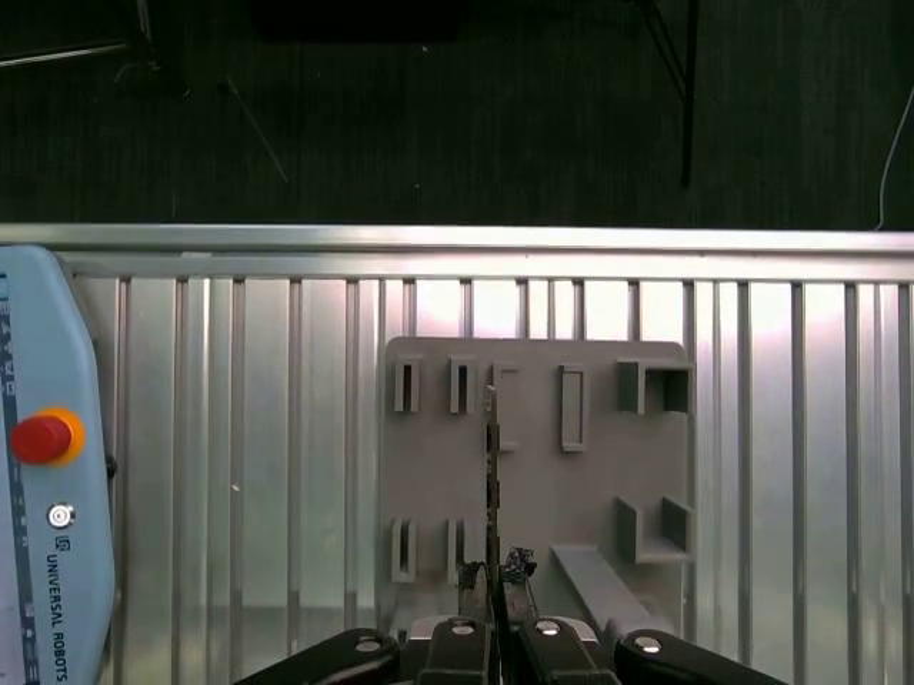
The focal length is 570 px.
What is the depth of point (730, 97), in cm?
124.7
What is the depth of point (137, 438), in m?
0.389
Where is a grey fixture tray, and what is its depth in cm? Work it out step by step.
Pixel: (591, 413)
Edges: (380, 485), (685, 491)
Apparent size = √((685 − 380)² + (491 − 485)²) = 305 px
Actual size ≈ 21.2 cm
Depth = focal length × actual size / apparent size = 570 × 21.2 / 305 = 39.6 cm
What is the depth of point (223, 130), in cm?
121.0
